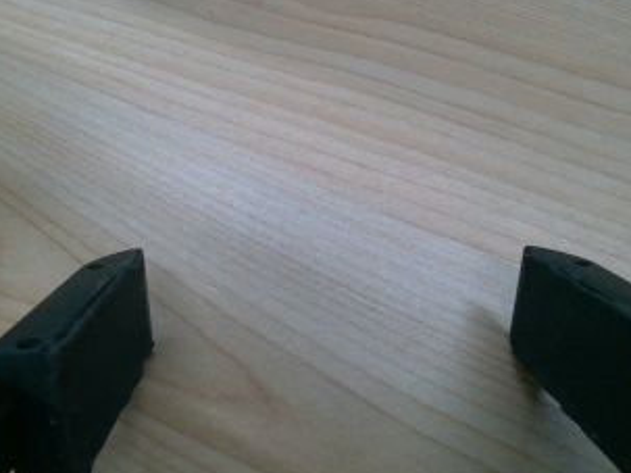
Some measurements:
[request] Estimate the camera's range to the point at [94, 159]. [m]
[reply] Maybe 0.125 m.
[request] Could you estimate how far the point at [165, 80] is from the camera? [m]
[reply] It's 0.142 m away.
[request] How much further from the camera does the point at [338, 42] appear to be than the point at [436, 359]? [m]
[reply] Estimated 0.050 m.
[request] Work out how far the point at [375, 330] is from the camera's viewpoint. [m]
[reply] Estimated at 0.106 m.
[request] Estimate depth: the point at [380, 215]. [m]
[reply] It's about 0.121 m away.
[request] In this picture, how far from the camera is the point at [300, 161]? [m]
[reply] It's roughly 0.128 m from the lens.
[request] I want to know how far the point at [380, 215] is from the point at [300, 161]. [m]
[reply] Around 0.027 m.
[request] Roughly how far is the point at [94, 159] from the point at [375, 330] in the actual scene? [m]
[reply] That's roughly 0.090 m.
